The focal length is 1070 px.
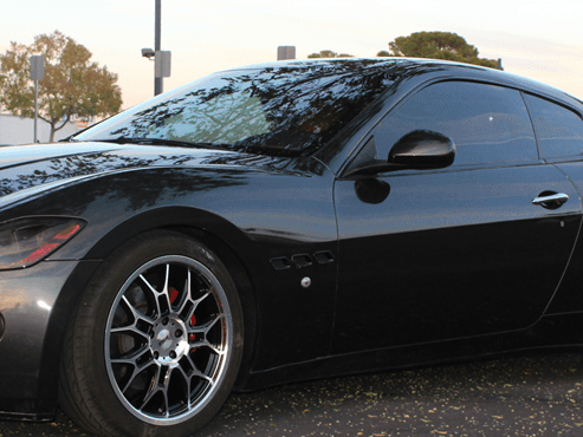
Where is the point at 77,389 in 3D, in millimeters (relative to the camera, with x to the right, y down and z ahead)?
(-664, 530, 3287)

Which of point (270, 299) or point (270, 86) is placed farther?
point (270, 86)

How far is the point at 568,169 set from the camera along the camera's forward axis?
487 cm

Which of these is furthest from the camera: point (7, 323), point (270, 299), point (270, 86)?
point (270, 86)

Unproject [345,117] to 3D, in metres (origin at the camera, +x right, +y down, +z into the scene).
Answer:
(0.21, -0.40, 4.21)

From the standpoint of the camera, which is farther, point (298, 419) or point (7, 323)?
point (298, 419)

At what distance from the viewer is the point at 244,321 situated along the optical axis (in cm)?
368

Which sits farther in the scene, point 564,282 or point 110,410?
point 564,282

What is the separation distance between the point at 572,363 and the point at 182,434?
2.66m

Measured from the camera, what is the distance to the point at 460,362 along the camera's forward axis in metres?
4.43

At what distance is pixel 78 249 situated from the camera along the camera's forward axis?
3242 mm

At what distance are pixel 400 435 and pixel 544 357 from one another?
80.9 inches

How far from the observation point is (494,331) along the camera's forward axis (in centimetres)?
448

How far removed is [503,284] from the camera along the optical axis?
14.5 feet

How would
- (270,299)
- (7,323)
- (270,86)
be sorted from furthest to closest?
1. (270,86)
2. (270,299)
3. (7,323)

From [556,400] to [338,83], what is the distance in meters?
1.61

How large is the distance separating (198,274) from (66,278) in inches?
20.0

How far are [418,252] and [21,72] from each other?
208 ft

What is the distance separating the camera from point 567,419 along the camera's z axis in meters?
4.22

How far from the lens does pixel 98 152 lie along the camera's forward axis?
395 cm

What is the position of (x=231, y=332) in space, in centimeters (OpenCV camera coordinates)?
(-20, 39, 361)

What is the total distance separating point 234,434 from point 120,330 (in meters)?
0.63

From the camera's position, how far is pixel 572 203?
475cm
